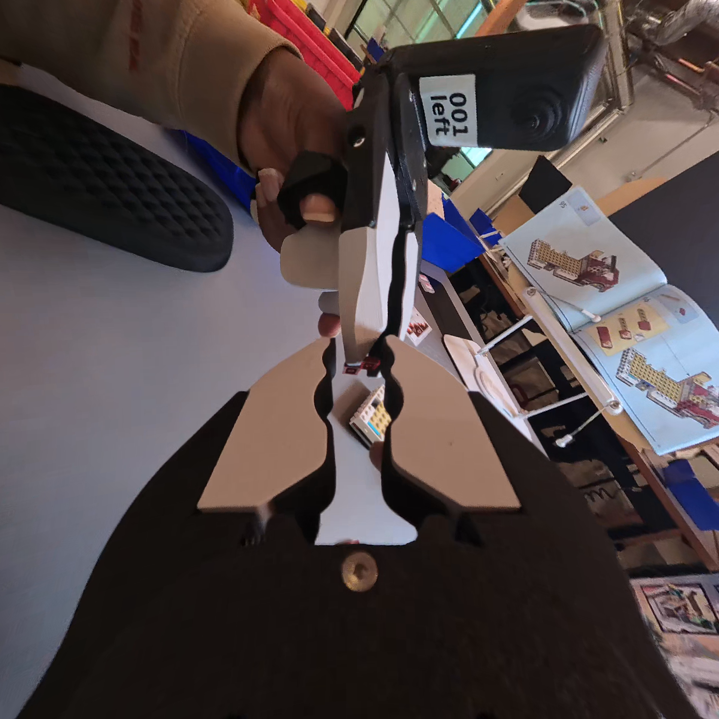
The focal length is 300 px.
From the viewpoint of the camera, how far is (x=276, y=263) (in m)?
0.35

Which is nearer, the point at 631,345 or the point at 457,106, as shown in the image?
the point at 457,106

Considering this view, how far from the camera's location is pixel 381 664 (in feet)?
0.13

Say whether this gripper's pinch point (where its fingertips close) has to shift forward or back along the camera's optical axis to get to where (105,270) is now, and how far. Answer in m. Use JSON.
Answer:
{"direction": "forward", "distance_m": 0.072}

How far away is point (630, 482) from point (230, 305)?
5.865 feet

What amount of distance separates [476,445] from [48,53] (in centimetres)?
32.6

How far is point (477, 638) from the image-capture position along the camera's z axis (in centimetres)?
4.2

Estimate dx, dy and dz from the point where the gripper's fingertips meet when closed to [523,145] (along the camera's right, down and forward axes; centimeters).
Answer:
(8.8, -10.6, 1.6)

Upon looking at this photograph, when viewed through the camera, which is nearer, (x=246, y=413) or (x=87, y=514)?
(x=246, y=413)

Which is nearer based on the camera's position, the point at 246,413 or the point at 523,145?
the point at 246,413

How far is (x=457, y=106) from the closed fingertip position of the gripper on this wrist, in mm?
135

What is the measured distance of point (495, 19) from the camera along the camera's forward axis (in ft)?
10.46

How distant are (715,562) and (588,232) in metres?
1.50

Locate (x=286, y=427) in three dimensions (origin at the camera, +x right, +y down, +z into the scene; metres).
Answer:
(-0.020, 0.018, 0.082)

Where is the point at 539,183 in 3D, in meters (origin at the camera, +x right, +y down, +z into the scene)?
(1.076, -1.051, 1.799)

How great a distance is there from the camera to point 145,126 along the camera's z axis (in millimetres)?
328

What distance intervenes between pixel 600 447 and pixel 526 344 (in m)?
2.41

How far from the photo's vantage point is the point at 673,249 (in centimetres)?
39.9

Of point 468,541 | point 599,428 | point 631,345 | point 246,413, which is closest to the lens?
point 468,541

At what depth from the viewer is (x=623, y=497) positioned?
1522 millimetres

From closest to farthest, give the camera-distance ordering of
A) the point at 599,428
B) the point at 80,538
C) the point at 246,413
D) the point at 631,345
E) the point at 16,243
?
the point at 246,413, the point at 80,538, the point at 16,243, the point at 631,345, the point at 599,428

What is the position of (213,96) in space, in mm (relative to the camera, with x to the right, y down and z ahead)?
(-85, -154, 176)

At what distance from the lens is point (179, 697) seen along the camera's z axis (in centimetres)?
3.8

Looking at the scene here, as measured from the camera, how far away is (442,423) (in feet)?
0.27

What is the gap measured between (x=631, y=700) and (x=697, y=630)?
1.873 ft

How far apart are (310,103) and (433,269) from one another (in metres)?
0.64

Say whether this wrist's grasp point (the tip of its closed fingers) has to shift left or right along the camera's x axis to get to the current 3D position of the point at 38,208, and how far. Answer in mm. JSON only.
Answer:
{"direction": "left", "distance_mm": 212}
